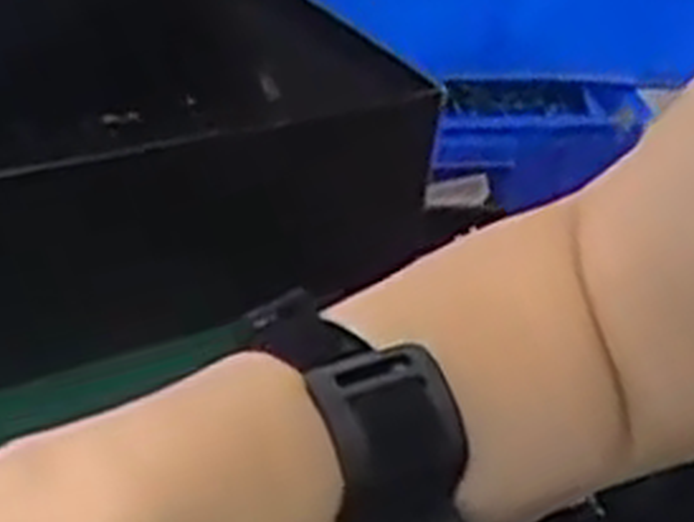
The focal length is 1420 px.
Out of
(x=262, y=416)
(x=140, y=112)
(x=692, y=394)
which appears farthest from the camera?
(x=140, y=112)

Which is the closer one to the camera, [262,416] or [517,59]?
[262,416]

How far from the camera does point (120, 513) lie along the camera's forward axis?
29.5 cm

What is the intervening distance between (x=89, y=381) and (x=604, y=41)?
0.870 metres

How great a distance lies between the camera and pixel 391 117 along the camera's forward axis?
1.771 ft

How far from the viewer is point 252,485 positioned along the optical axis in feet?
1.035

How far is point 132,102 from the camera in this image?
2.143ft

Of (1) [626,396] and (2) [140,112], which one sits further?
(2) [140,112]

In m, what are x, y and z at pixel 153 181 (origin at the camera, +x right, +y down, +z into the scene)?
(-0.067, -0.027, 0.486)

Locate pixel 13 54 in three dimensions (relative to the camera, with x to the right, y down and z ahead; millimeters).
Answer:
(-141, -87, 597)

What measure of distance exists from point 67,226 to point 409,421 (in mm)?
177

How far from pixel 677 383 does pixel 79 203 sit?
0.677 ft

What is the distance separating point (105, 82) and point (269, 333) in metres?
0.305

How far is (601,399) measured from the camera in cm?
38.3

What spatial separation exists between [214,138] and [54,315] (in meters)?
0.084

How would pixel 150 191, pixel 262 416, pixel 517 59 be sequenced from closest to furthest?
pixel 262 416
pixel 150 191
pixel 517 59

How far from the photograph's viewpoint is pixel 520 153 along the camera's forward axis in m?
1.300

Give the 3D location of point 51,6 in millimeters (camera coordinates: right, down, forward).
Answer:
(-124, -107, 591)

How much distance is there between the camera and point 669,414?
384 millimetres

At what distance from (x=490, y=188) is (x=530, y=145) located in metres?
0.055

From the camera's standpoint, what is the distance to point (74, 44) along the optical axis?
60.4cm

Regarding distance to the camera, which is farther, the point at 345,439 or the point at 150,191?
the point at 150,191

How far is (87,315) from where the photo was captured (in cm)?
50.5
